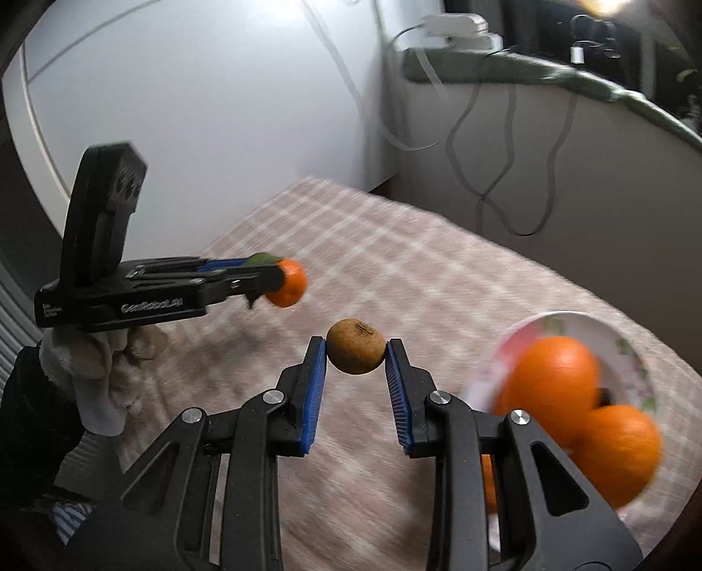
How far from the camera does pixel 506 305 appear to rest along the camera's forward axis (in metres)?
0.21

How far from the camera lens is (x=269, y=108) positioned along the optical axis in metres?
0.36

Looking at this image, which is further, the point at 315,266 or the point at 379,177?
the point at 379,177

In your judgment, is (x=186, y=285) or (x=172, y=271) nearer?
(x=186, y=285)

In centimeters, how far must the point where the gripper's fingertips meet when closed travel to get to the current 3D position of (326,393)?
8.4

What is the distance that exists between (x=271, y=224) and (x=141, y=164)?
0.735 feet

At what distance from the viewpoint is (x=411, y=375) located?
9.2cm

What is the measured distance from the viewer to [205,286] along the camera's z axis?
0.13 metres

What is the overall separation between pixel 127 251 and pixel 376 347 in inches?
15.21

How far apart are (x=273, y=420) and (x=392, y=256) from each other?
0.23 meters

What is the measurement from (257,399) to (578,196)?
0.55 metres

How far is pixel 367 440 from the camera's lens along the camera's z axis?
0.16 metres

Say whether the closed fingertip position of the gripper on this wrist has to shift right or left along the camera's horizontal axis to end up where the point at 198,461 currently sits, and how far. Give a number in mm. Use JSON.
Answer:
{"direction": "left", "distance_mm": 42}

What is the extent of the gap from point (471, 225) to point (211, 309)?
1.775 feet

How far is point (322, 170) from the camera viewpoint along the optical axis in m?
0.49

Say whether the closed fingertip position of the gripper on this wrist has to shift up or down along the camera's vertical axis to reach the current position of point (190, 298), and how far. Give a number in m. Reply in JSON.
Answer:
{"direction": "up", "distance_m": 0.026}

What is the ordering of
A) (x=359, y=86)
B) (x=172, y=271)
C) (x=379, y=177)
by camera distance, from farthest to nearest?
(x=379, y=177) → (x=359, y=86) → (x=172, y=271)

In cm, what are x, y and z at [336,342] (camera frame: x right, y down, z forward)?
(-0.7, 2.8, 11.5)

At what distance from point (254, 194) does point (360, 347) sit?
0.38 meters

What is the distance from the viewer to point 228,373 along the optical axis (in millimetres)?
215

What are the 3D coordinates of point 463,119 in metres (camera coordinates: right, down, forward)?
(0.209, -0.299, 0.417)

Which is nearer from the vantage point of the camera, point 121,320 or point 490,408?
point 121,320

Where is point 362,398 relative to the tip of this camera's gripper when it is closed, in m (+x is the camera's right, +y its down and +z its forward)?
(0.006, 0.052, 0.056)

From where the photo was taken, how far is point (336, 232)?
1.051 ft

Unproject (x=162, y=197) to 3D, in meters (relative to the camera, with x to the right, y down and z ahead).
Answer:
(-0.270, -0.114, 0.302)

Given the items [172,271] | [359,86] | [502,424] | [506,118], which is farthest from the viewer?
[359,86]

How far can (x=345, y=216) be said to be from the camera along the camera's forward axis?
1.115 feet
